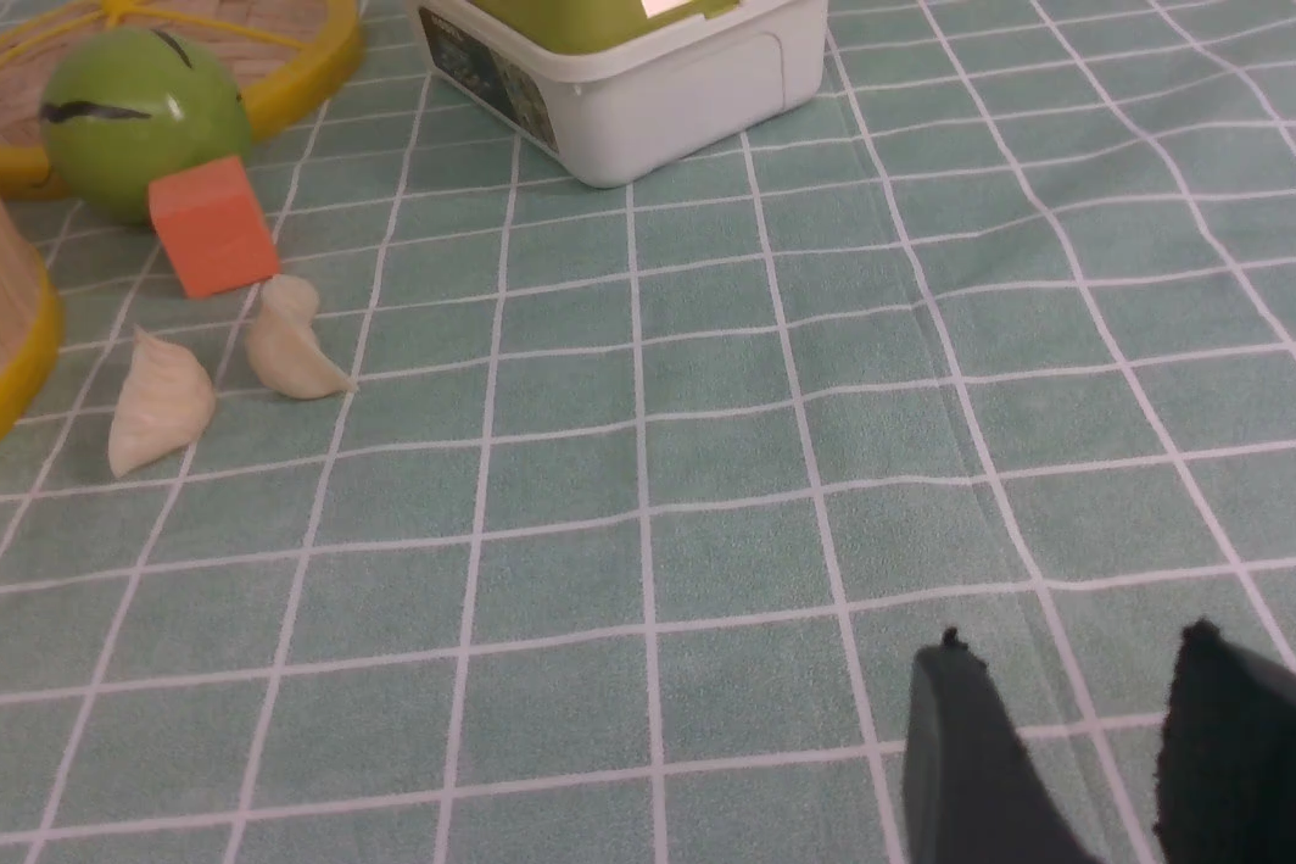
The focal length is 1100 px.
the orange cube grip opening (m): 0.037
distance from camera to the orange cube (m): 0.402
